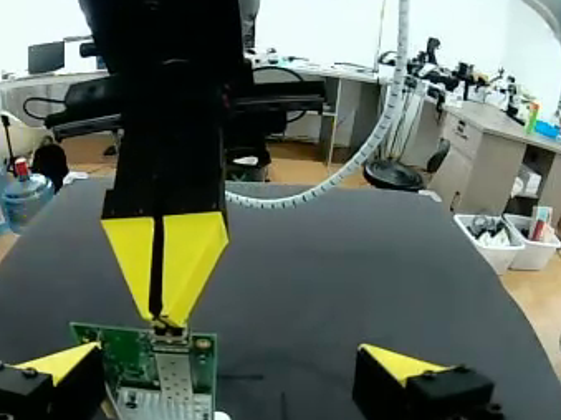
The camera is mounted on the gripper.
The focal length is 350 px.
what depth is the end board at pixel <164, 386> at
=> 14.8 cm
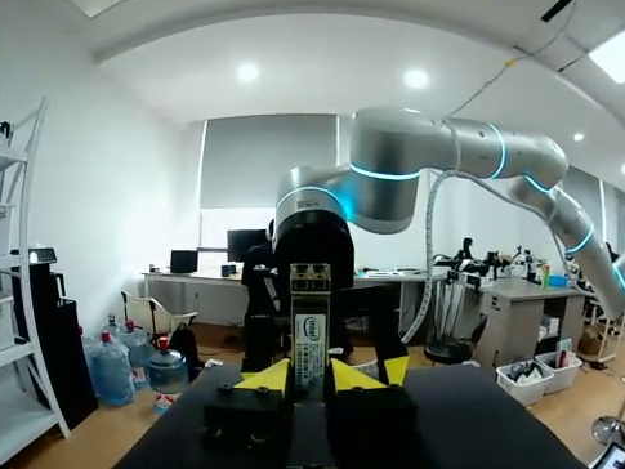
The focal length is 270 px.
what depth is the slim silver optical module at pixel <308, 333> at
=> 9.8 cm
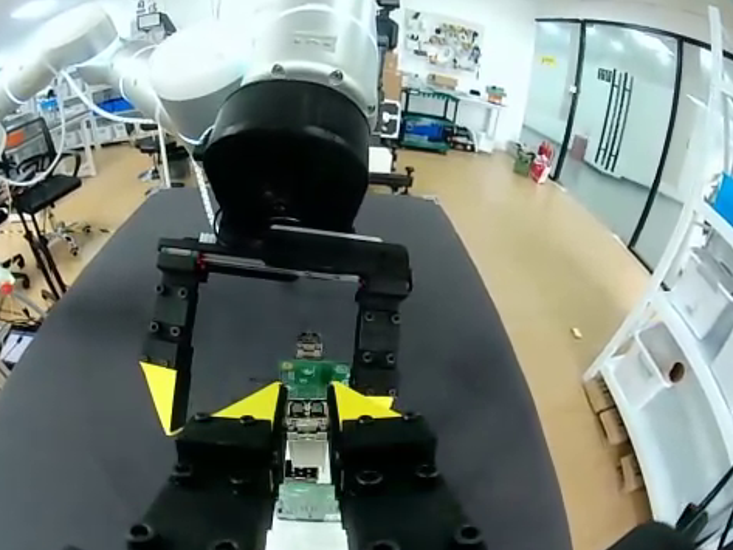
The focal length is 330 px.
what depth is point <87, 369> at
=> 27.6 cm
